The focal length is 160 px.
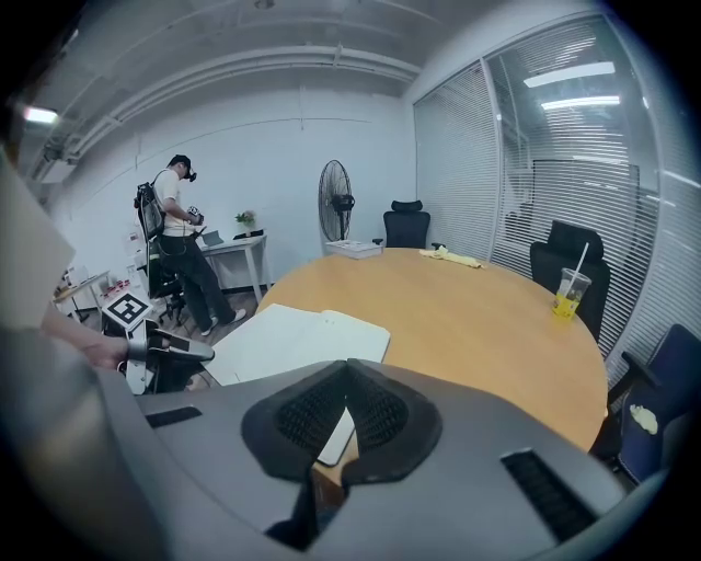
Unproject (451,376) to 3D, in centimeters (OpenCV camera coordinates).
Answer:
(14.5, 14.0, 19.1)

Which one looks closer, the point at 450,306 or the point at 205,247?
the point at 450,306

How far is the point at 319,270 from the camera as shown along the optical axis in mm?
601

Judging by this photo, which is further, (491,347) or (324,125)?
(324,125)

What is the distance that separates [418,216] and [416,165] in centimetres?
71.6

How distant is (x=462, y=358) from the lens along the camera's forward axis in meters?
0.216

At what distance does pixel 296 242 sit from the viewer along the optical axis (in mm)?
1994

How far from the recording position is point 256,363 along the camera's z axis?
20.9 cm

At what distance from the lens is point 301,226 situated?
193.3 cm

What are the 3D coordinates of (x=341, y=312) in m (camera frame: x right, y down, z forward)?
(-0.017, 0.076, 0.349)

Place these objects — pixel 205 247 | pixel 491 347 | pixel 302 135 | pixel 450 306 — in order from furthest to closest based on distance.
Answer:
pixel 302 135
pixel 205 247
pixel 450 306
pixel 491 347

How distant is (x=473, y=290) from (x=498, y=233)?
0.999 meters

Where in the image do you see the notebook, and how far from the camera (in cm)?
(290,340), 26.2 cm

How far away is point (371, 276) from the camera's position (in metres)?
0.536

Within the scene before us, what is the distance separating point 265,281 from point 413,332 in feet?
7.129

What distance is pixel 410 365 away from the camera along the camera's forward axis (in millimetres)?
218

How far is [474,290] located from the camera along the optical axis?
0.418 metres

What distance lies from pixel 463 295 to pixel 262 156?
2.266 meters
